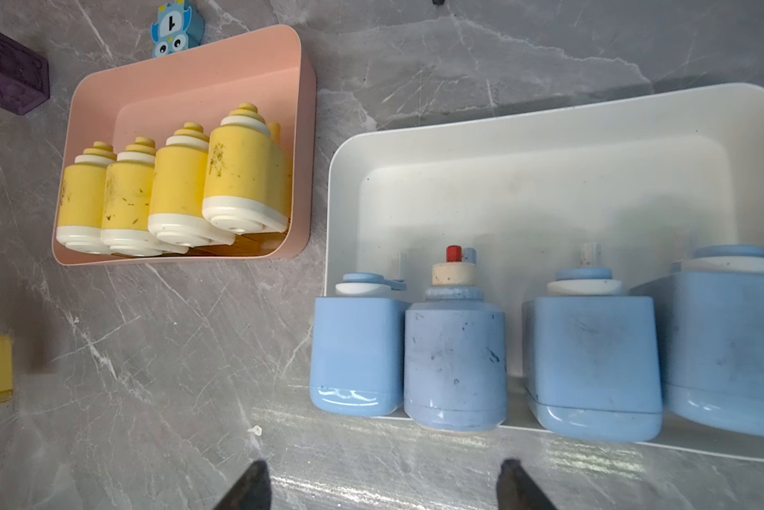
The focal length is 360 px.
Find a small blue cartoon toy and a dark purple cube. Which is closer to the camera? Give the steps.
Small blue cartoon toy: at (177, 33), depth ≈ 37.5 cm
Dark purple cube: at (4, 73), depth ≈ 41.5 cm
Depths: 37.5 < 41.5
Closer to the camera: small blue cartoon toy
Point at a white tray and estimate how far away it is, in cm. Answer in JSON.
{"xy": [650, 173], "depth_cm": 24.4}
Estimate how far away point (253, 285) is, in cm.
33.0
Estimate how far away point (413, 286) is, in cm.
28.1
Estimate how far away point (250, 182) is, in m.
0.252
